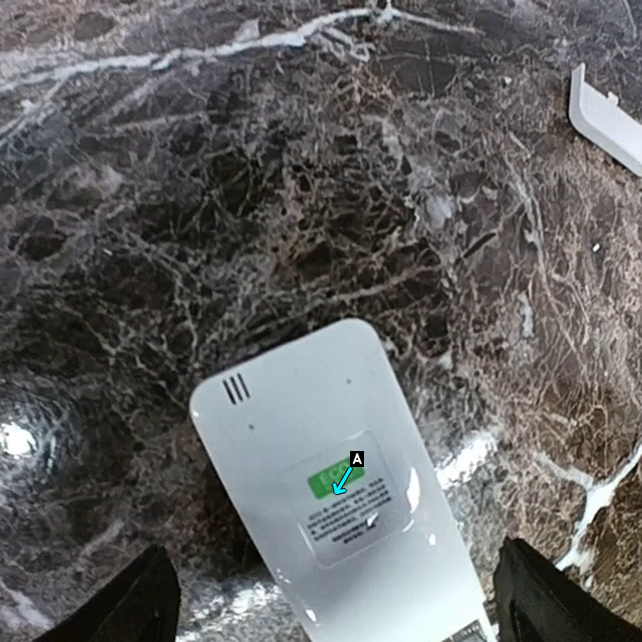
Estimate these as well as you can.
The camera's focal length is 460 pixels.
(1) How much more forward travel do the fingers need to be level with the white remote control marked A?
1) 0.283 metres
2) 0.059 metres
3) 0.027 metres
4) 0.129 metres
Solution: 3)
